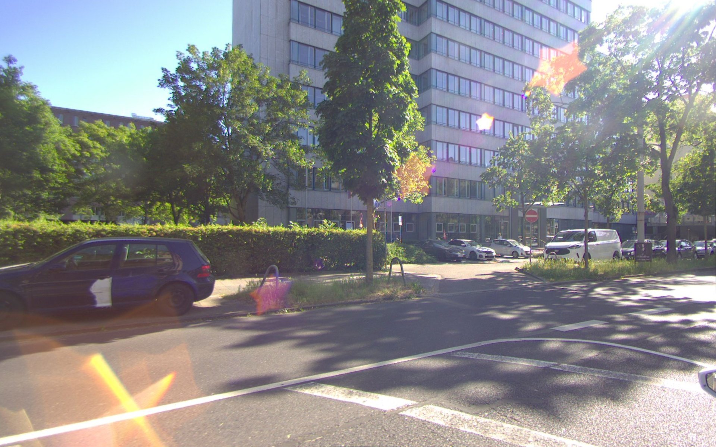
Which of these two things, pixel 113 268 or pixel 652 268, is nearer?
pixel 113 268

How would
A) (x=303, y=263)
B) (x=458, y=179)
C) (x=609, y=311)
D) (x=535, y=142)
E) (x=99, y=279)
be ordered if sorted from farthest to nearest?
(x=458, y=179) → (x=535, y=142) → (x=303, y=263) → (x=609, y=311) → (x=99, y=279)

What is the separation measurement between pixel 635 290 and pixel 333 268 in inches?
368

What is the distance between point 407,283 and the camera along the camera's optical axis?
1010cm

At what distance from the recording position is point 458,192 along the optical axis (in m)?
41.6

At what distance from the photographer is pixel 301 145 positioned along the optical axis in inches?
1042

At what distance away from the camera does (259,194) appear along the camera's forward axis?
30.7 metres

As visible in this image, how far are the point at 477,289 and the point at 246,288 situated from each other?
611cm

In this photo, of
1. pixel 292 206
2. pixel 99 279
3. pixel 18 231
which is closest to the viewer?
pixel 99 279

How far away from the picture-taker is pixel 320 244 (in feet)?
45.0

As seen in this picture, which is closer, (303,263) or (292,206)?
(303,263)

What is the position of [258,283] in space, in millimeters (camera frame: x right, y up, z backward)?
(-2495, -1354, -9017)

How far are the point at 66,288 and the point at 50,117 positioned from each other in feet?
145

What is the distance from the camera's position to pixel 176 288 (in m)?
7.03

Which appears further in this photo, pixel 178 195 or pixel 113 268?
pixel 178 195

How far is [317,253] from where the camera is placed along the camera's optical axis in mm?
13909

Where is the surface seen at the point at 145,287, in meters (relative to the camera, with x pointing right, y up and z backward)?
(-3.95, -1.09, -6.75)

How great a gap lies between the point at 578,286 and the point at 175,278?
35.1 ft

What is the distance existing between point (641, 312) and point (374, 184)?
6.16 metres

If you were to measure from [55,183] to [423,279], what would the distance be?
1643 inches

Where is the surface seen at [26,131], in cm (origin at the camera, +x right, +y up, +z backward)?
(-1924, 525, -2115)

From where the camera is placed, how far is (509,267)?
17.0 meters

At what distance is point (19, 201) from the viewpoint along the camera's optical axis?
121 feet
